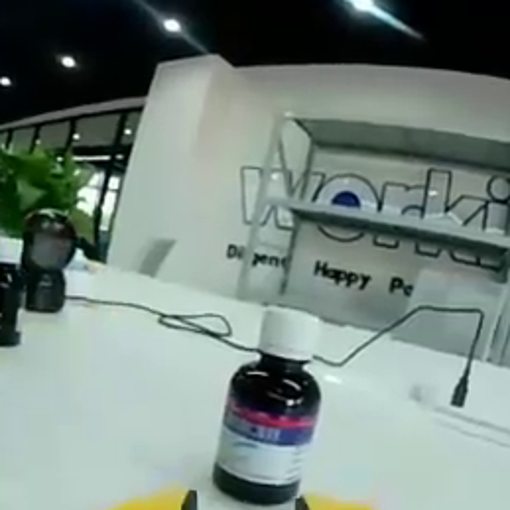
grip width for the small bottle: 0.05 metres
